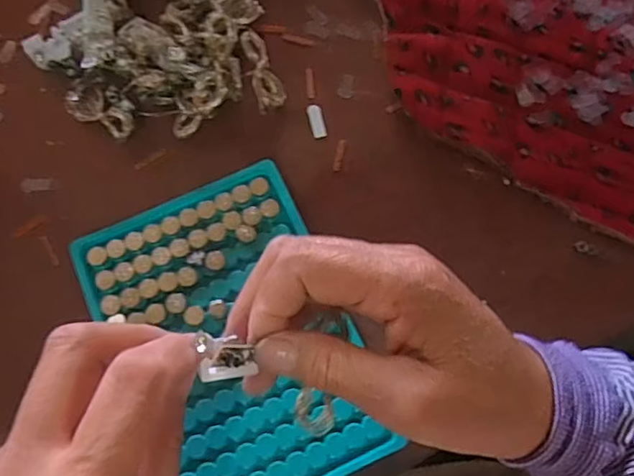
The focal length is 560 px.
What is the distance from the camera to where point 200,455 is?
0.30 meters

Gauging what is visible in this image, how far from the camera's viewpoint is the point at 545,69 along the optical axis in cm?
37.2

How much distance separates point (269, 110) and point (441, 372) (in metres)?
0.23

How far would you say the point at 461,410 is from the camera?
0.665 ft

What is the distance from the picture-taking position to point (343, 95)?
0.38m

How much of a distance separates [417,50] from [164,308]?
232 mm

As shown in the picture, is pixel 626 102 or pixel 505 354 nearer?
pixel 505 354

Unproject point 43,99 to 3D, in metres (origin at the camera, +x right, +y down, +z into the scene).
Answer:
(-0.186, -0.094, 0.380)

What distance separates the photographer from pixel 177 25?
0.37 m

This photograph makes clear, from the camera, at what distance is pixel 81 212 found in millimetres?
358

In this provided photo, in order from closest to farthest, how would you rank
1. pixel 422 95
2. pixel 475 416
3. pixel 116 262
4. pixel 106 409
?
1. pixel 106 409
2. pixel 475 416
3. pixel 116 262
4. pixel 422 95

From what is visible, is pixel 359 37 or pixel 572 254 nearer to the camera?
pixel 572 254

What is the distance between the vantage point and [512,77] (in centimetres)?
36.9

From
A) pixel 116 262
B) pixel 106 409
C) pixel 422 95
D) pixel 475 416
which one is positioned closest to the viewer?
pixel 106 409

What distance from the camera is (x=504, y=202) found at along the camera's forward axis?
35.1 cm

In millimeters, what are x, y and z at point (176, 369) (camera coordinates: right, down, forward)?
(-49, 46, 196)

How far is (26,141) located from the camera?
14.71 inches

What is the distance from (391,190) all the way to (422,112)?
0.180 feet

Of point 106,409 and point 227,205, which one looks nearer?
point 106,409

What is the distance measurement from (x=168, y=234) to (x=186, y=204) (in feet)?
0.07

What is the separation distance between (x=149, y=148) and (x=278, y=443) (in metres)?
0.20

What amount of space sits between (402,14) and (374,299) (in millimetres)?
254

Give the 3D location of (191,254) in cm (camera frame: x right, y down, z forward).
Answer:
(-7.4, 1.0, 33.0)
